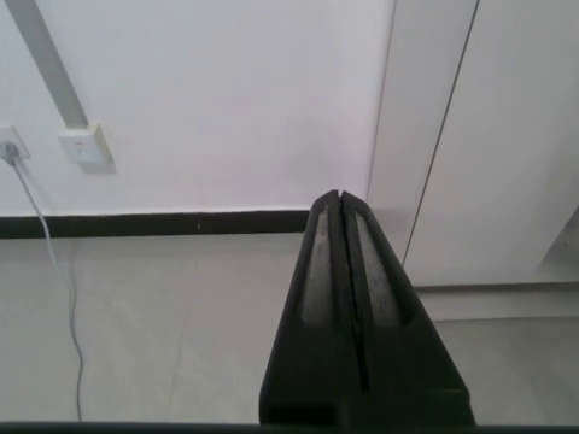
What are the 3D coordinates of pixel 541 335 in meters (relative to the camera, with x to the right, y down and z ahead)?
(0.406, 0.192, 0.613)

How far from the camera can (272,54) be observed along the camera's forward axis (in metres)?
0.524

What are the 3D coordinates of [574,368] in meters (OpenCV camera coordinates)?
(0.439, 0.234, 0.579)

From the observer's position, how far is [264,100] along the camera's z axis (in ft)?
1.861

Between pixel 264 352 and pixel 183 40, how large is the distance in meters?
0.451

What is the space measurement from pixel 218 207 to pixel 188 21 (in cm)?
30.4

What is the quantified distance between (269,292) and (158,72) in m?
0.371

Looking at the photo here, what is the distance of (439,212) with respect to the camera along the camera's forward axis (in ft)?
1.444

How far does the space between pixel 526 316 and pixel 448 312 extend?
0.138 meters

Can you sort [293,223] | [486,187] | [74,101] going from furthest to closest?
[293,223] > [74,101] > [486,187]

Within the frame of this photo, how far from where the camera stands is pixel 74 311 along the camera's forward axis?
2.101 ft

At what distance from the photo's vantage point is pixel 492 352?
594mm

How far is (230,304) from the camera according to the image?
0.646 meters

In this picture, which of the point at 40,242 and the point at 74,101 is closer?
the point at 74,101

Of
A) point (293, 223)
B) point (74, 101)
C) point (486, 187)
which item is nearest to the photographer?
point (486, 187)

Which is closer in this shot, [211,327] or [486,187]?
[486,187]

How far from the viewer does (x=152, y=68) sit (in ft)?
1.747

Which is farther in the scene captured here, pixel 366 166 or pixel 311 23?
pixel 366 166

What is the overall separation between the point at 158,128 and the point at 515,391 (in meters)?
0.654

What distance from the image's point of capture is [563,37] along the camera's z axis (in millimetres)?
307

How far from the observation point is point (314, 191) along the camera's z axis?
68.2cm

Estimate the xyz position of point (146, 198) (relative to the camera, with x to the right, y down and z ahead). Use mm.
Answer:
(-243, -32, 678)

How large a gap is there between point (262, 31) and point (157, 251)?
0.416 m
